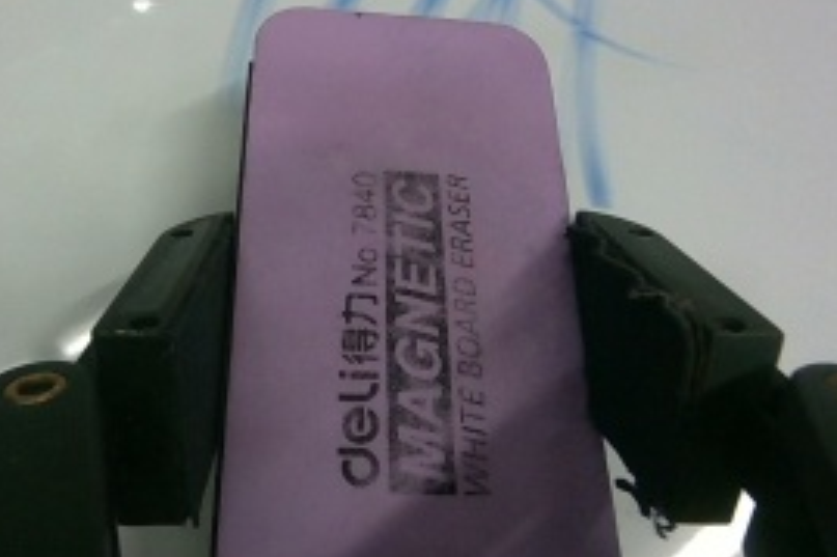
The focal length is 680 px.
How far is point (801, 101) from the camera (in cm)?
15.5
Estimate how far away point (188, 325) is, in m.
0.072
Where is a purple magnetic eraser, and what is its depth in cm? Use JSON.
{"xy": [415, 483], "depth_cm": 7.5}
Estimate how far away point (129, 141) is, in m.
0.134
